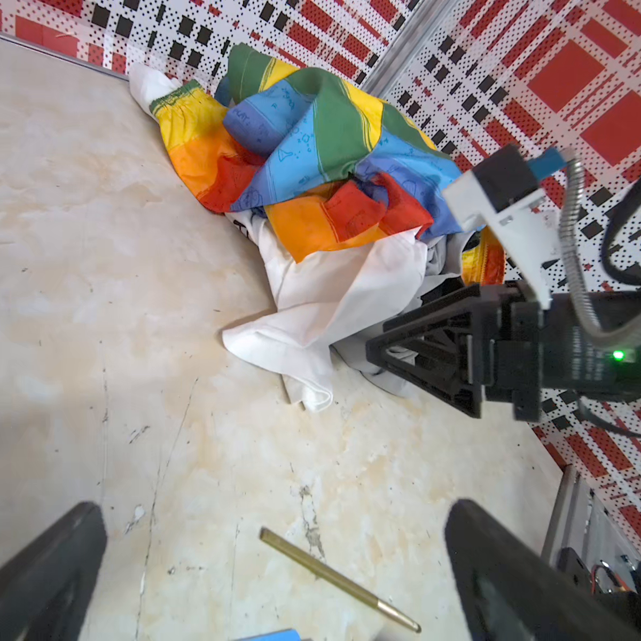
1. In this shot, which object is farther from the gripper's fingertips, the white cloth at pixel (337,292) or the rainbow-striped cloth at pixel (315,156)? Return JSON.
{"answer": "rainbow-striped cloth"}
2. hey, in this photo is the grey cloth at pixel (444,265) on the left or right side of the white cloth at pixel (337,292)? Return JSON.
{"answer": "right"}
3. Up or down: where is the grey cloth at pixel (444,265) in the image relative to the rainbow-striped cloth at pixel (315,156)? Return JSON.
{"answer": "down"}
